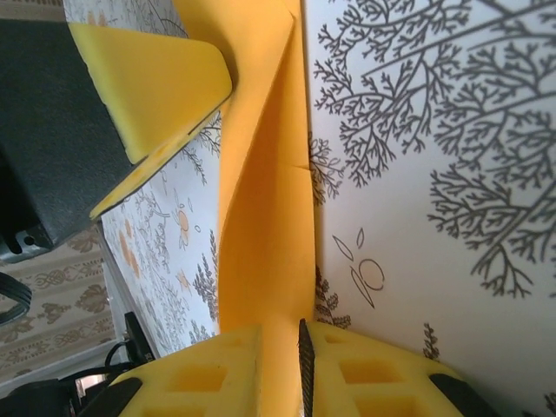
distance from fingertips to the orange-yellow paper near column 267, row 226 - 3.1 cm.
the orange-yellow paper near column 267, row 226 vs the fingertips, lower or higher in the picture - Higher.
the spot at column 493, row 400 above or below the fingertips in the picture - Below.
